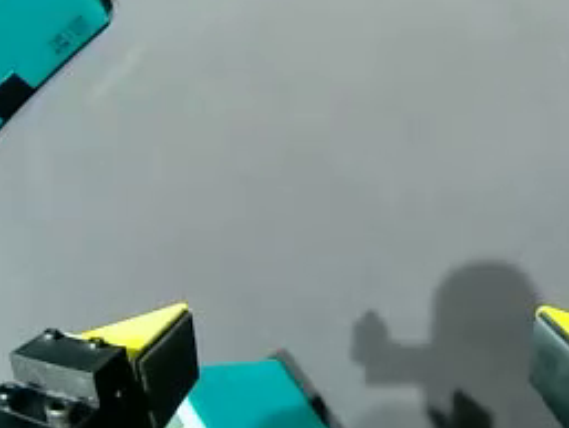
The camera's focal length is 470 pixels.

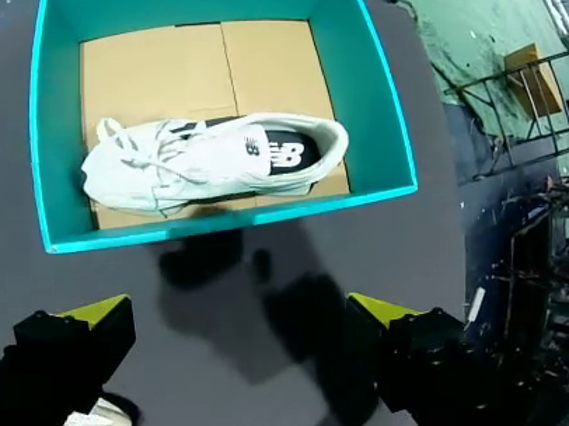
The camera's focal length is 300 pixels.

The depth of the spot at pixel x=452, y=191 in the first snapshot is 31.4 cm.
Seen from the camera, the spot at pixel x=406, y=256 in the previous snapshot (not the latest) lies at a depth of 31.4 cm.
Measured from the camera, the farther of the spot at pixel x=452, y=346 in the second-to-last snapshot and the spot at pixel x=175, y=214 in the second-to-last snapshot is the spot at pixel x=175, y=214 in the second-to-last snapshot.
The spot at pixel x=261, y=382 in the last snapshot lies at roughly 39.3 cm from the camera.
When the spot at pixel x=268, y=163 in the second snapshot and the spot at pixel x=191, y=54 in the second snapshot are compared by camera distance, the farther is the spot at pixel x=191, y=54 in the second snapshot.
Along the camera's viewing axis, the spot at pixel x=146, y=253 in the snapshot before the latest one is 38.4 cm out.
